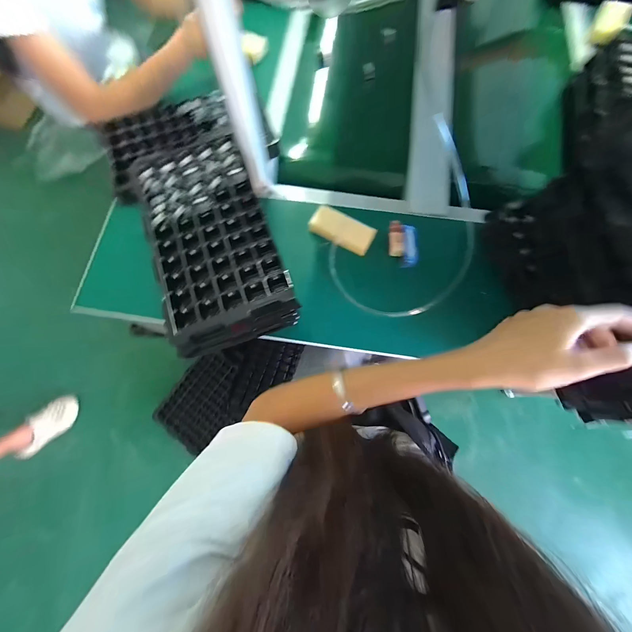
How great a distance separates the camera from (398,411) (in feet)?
1.562

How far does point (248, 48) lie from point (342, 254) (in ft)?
1.920

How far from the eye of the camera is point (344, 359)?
1.817 feet

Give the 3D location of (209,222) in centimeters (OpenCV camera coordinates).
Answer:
(-18.4, -16.2, 46.4)

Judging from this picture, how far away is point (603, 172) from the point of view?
31.9cm

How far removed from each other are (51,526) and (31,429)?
388 mm

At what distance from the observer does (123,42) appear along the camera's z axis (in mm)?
758

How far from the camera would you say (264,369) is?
0.972 metres

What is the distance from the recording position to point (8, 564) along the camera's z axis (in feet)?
3.272

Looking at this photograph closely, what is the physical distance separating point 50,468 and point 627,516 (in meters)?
2.546

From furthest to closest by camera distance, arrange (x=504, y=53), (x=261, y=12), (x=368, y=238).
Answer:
(x=504, y=53) → (x=261, y=12) → (x=368, y=238)

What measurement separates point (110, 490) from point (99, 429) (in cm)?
25.4

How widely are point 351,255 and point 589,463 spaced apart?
5.190 feet

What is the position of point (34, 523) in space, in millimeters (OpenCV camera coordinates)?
(-1098, 810, 1046)

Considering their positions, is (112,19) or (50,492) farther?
(50,492)

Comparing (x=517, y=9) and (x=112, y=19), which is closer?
(x=112, y=19)

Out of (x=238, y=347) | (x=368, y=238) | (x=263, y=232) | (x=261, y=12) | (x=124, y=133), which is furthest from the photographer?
(x=238, y=347)

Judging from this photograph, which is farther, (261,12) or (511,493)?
(511,493)

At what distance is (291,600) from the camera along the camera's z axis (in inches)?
6.66

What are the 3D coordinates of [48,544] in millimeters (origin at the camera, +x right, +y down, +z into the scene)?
(-1038, 887, 1041)

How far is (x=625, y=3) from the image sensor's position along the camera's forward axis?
26.01 inches

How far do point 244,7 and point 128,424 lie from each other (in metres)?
1.455

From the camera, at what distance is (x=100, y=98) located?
59.4 centimetres
